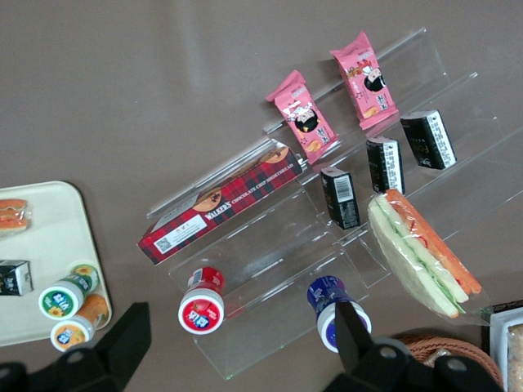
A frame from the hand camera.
1. To grasp the red-lidded cup at pixel [201, 300], what opening width is needed?
about 2.0 in
2. What's the distance to the red-lidded cup at pixel [201, 300] from the camera position?
about 14.8 in
3. How long do you think the red-lidded cup at pixel [201, 300] is?
about 3.7 in
